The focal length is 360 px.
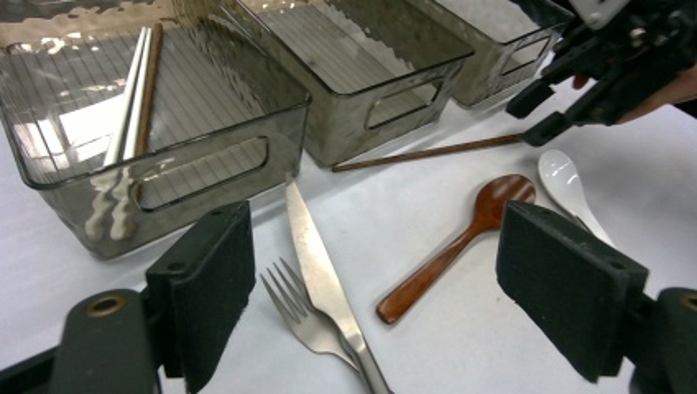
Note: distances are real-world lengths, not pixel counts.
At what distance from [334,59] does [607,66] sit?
252mm

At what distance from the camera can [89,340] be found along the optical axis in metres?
0.055

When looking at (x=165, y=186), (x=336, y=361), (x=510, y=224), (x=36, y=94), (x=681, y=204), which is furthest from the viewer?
(x=681, y=204)

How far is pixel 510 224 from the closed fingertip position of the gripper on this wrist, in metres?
0.039

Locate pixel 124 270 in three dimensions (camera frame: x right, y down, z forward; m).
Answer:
(-0.138, 0.045, 0.218)

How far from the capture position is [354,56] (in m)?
0.400

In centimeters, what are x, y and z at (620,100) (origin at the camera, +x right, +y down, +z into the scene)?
(20.3, -7.2, 26.3)

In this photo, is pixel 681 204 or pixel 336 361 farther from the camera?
pixel 681 204

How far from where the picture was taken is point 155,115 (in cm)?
29.5

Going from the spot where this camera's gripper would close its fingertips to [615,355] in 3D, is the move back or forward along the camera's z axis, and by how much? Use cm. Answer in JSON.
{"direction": "back", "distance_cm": 4.6}

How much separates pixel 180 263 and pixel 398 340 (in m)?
0.185

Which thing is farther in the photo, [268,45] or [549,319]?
[268,45]

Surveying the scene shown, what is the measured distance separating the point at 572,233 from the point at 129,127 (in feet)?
0.990

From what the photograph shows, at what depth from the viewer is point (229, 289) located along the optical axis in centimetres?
8.3

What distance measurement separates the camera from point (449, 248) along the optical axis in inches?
10.29

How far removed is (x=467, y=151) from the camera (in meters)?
0.343

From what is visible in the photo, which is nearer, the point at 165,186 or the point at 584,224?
the point at 165,186

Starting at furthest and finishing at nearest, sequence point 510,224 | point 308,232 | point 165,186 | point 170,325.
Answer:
point 165,186, point 308,232, point 510,224, point 170,325

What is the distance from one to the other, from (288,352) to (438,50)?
28.5cm

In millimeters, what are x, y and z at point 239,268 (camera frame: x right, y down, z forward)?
(-27, 18, 88)

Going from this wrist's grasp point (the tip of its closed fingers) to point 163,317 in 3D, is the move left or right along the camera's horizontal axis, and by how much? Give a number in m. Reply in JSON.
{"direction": "left", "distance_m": 0.044}

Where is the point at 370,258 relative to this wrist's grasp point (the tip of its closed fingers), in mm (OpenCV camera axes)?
(6, 36, 141)

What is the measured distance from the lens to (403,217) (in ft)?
0.924

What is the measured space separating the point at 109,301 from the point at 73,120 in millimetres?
284

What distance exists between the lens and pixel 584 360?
7.2 cm

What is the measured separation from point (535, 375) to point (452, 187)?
15.1cm

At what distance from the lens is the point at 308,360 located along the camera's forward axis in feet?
0.680
